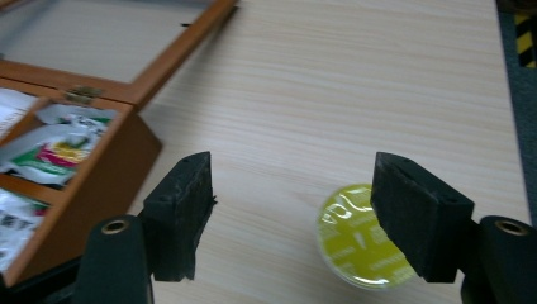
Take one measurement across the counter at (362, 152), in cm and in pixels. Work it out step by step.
Physical span ≈ 26.1 cm
Edges: (162, 152), (517, 152)
Span in the image = 517 − 162 = 355 px
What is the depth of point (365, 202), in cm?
14.6
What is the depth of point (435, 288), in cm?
15.5
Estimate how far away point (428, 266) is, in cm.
6.9
